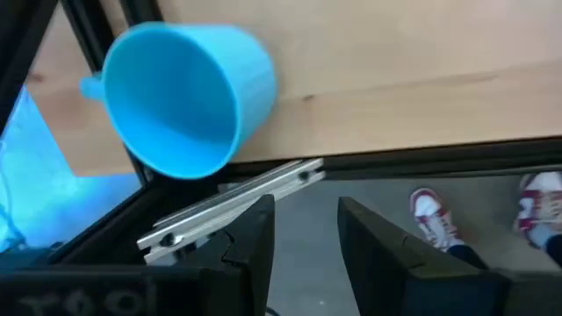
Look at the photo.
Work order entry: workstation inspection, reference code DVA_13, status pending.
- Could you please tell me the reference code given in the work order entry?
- The reference code in the work order entry is DVA_13.
- Going by depth from the camera, is point (189, 226) the nearer one relative to point (313, 219)?
- yes
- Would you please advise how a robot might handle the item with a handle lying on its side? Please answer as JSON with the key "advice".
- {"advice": "Approach slowly, grip it gently by the rim or the handle, and take care not to let it roll off the edge."}
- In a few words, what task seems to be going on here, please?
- Possibly picking up or placing an item
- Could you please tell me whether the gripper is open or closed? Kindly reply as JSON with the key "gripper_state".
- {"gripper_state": "open"}
